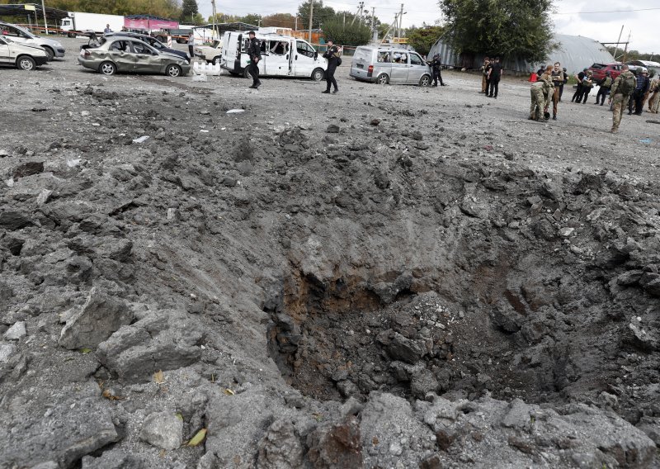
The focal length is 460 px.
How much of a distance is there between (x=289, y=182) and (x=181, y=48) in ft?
107

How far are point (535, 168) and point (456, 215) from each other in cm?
186

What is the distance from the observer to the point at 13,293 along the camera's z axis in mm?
3613

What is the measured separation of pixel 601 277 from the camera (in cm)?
583

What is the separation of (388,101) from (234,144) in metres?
7.54

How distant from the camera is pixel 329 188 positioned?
24.1 feet

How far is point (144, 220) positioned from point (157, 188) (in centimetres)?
82

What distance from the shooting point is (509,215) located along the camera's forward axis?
7250 mm

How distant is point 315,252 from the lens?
665 cm

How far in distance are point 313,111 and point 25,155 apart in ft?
20.4

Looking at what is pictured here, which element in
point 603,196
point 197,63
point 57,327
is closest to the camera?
point 57,327

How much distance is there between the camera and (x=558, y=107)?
16.4 m

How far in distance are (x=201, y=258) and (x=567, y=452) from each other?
13.0 ft

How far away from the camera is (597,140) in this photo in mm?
10797

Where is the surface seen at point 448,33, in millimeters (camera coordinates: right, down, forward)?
(8130, -13795, 31281)

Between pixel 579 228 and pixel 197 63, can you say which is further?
pixel 197 63

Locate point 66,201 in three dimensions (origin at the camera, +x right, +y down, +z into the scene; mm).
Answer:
(-2859, -354, 4941)

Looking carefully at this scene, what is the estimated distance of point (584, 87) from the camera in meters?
18.5

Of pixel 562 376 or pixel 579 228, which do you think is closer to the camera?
pixel 562 376

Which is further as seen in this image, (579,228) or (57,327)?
(579,228)

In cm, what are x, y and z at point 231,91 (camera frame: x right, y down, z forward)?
(-294, -427, 1360)

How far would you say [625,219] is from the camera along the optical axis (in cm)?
634

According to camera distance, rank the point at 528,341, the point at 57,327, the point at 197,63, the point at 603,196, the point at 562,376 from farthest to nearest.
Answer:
the point at 197,63 → the point at 603,196 → the point at 528,341 → the point at 562,376 → the point at 57,327
